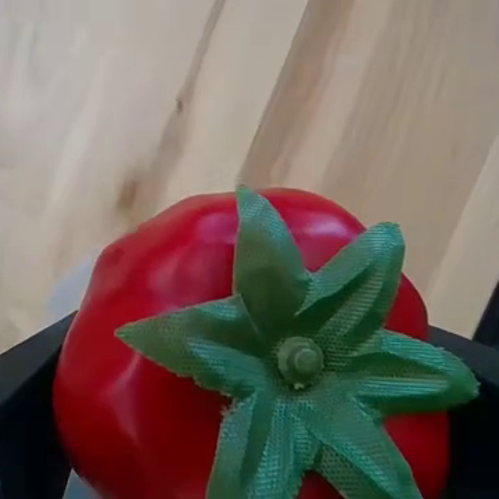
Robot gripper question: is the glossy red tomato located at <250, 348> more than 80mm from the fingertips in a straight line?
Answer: No
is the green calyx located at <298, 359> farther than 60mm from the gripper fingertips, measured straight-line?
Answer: No
